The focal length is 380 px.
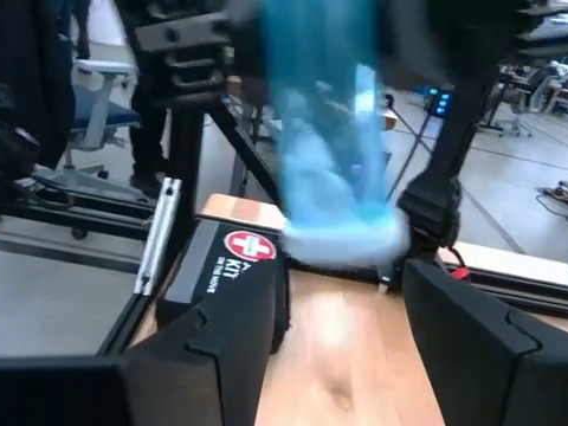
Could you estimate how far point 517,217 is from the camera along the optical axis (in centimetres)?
314.8

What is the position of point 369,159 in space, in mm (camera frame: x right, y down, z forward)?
(20, -13, 89)

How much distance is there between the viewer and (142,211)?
23.64 inches

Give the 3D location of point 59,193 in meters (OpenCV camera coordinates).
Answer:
(-0.333, -0.029, 0.592)

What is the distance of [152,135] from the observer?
2.05m

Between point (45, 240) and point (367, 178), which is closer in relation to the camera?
point (367, 178)

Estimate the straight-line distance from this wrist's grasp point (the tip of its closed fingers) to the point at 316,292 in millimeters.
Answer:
441

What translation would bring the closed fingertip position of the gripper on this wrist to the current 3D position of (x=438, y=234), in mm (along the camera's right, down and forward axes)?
(179, 9, 368)

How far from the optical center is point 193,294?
0.40 meters

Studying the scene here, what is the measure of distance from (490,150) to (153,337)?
5471 mm

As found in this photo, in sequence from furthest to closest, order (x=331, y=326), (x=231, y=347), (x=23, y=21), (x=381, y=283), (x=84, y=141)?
(x=84, y=141), (x=23, y=21), (x=381, y=283), (x=331, y=326), (x=231, y=347)

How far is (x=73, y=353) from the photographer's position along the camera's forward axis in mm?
1320

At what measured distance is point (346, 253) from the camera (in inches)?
3.66

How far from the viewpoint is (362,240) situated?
9.1 centimetres

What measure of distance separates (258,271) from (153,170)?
2216mm

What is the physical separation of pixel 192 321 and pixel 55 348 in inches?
59.93

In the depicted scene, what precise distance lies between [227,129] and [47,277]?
147.4 cm

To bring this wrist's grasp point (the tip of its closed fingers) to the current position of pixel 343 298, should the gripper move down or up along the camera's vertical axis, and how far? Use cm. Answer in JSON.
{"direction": "down", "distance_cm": 10.2}

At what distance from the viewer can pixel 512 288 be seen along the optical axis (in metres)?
0.63

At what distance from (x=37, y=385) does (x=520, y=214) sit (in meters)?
3.80

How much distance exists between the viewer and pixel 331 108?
0.09m

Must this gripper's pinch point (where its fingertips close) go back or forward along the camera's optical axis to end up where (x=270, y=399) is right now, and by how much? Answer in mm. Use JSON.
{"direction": "forward", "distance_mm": 273}

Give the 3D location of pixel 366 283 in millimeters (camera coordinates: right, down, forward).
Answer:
(126, 107, 581)

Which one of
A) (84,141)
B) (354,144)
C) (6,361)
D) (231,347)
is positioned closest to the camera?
(6,361)

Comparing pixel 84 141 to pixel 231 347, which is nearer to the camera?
pixel 231 347

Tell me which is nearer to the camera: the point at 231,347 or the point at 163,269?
the point at 231,347

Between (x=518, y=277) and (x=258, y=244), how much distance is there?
47.3 centimetres
